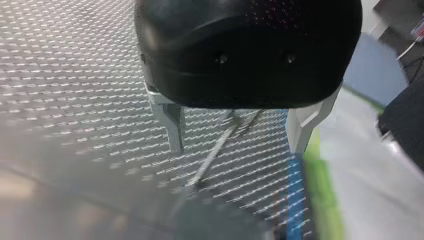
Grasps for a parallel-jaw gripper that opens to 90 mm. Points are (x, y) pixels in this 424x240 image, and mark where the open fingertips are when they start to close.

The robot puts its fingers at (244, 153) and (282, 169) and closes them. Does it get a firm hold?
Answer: No

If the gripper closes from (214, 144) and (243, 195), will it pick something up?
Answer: No

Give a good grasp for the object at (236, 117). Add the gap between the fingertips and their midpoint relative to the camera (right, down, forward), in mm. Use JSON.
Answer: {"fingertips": [[204, 133], [242, 137]], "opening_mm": 51, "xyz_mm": [10, 7, 345]}

